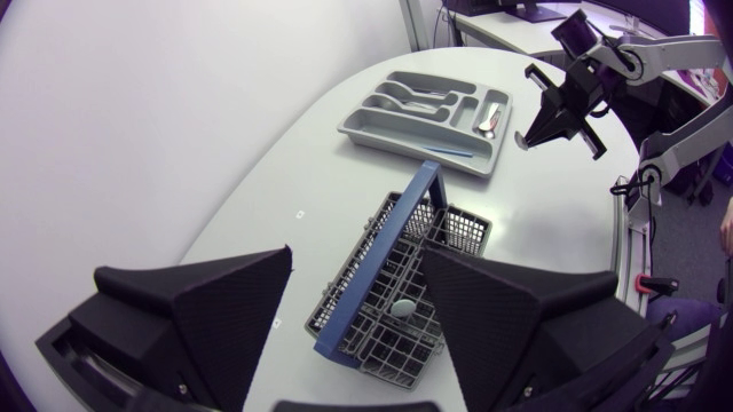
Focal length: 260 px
Q: I'd like the distance from the camera to the spot at [482, 158]. (Unit: inches) Tell me briefly.
A: Approximately 19.1 in.
Q: I'd like the distance from the camera to the spot at [449, 33]. (Unit: inches) Tell me briefly.
A: Approximately 51.2 in.
Q: I'd like the distance from the camera to the spot at [337, 221]. (Unit: inches) Tell me briefly.
A: Approximately 20.0 in.
